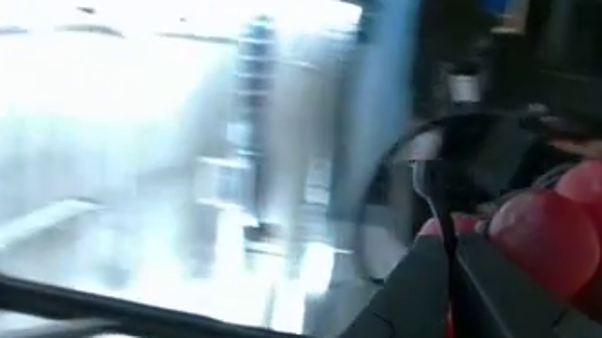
Determine whether the spot at pixel (x=75, y=129) is located at a distance greater than 150 centimeters from the camera.
Answer:
yes
how far away is the spot at pixel (x=255, y=0) from the camera in this shot
(Unit: centimetres) No need to be exact.
Answer:
414 centimeters
Depth to the spot at pixel (x=362, y=80), please. (Unit: centimetres) No need to be exact.
Answer:
486 centimeters
